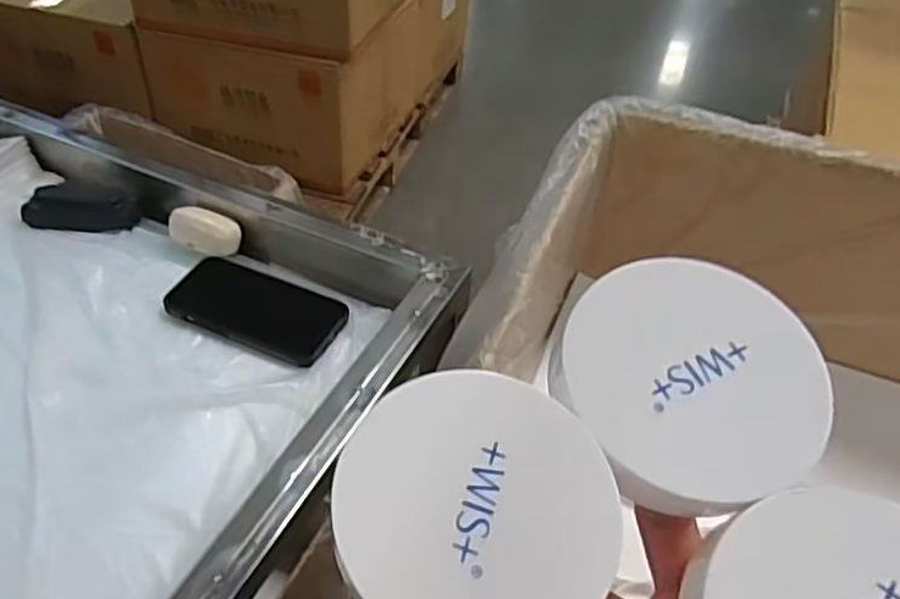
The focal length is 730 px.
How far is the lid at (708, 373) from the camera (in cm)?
22.1
